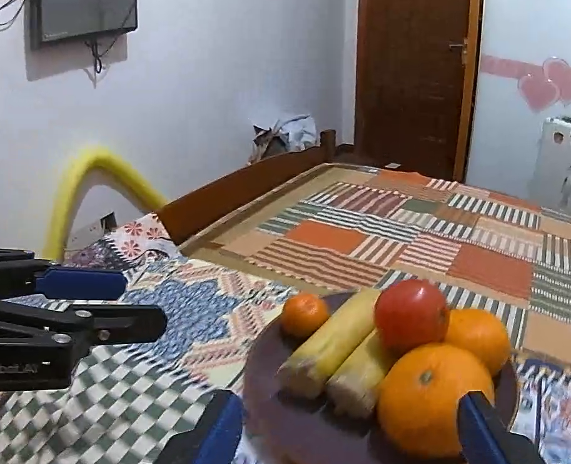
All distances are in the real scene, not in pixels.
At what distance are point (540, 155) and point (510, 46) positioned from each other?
0.659 m

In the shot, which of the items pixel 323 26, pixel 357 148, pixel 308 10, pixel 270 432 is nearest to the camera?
pixel 270 432

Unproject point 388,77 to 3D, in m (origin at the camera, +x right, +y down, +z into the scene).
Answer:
(0.698, -1.156, 2.619)

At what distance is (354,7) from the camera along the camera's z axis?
2534 millimetres

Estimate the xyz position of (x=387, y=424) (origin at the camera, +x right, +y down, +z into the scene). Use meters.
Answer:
(0.054, 0.105, 0.187)

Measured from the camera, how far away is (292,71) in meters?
2.251

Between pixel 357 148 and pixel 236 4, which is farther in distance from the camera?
pixel 357 148

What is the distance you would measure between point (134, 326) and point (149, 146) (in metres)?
1.492

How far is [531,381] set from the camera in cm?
24.7

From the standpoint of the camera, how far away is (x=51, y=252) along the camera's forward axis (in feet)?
3.935

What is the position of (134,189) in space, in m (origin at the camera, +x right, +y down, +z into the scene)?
(-0.607, -0.186, 1.469)

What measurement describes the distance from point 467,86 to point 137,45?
5.169ft

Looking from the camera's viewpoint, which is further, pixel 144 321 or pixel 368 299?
pixel 368 299

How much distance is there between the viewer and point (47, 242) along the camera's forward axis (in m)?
1.180

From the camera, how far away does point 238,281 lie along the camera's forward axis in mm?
421

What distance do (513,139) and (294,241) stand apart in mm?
1545

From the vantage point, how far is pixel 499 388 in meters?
0.221

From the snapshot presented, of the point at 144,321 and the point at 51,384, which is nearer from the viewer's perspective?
the point at 51,384

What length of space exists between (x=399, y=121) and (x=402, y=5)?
890mm

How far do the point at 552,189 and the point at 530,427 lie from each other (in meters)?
1.609

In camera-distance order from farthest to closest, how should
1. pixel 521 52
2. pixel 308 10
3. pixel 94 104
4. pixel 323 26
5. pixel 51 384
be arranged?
1. pixel 323 26
2. pixel 308 10
3. pixel 521 52
4. pixel 94 104
5. pixel 51 384

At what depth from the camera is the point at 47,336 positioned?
0.388 ft

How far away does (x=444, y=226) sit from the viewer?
0.941 metres
